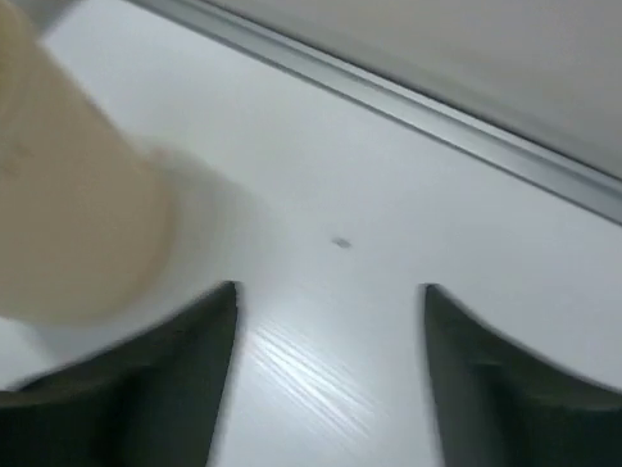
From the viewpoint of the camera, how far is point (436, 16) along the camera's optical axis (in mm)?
450

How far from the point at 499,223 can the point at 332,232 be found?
0.164 meters

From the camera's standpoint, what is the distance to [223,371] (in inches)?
5.20

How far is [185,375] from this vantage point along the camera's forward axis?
0.339 feet

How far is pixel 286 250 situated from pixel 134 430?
1.433 ft

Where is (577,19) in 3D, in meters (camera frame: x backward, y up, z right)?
(-0.356, 0.159, 0.198)

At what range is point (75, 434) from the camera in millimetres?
64

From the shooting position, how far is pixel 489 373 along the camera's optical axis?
0.262ft

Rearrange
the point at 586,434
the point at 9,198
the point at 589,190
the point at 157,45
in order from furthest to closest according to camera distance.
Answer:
the point at 157,45
the point at 589,190
the point at 9,198
the point at 586,434

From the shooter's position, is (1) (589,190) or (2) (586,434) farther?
(1) (589,190)

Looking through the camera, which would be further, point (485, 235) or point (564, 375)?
point (485, 235)

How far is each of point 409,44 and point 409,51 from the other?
0.036ft

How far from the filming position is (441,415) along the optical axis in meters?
0.114

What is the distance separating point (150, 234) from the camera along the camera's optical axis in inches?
20.35

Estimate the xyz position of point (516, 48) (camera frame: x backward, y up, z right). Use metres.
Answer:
(-0.418, 0.160, 0.177)

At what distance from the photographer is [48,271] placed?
426 millimetres

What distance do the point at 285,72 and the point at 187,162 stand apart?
16.1cm

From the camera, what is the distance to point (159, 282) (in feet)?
1.765

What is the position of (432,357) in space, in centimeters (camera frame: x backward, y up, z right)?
(-12.6, -3.1, 3.1)

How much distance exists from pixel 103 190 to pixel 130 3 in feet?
1.451

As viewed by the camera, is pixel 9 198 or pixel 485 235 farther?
pixel 485 235

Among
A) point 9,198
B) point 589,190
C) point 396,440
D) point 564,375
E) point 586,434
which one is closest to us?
point 586,434

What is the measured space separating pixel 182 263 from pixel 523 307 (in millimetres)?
342
